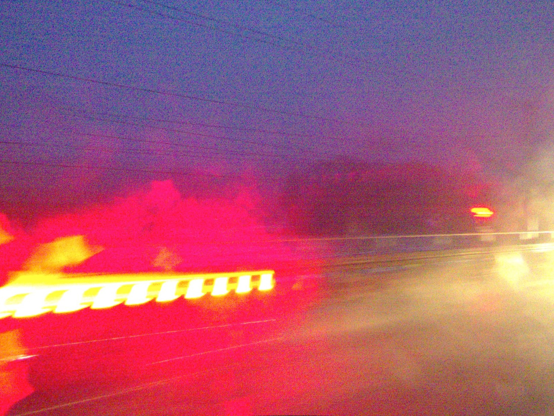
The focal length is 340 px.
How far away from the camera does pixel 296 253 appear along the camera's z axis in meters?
2.70

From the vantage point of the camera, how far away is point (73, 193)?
2.12m

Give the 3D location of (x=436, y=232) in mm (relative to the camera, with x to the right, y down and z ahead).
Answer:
(4989, 748, 10465)

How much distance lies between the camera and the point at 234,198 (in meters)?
2.74

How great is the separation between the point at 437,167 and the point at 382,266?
10496 mm

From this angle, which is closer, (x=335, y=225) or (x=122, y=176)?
(x=122, y=176)

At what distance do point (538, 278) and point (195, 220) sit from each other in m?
8.76

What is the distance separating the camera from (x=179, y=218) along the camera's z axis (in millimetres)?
2296

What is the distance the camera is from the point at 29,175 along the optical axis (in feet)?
6.29

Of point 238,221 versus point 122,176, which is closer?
point 122,176

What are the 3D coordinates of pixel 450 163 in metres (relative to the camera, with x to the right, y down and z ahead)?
(8.80, -2.18, 16.91)

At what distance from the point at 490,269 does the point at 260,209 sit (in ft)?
28.2

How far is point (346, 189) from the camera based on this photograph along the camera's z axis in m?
24.2

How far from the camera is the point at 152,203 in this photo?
235 centimetres

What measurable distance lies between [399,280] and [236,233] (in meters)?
6.39

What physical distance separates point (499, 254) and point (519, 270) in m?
2.47

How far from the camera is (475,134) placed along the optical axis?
1563 centimetres

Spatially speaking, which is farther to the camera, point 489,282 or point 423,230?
point 423,230

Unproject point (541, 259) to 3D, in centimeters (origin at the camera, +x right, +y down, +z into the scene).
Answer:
(871, 164, 1080)

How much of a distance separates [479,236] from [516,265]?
2468 mm

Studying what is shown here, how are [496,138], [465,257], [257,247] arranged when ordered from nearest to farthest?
[257,247]
[465,257]
[496,138]

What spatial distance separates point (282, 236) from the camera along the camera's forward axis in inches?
109

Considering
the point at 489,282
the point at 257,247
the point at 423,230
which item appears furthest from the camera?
the point at 423,230
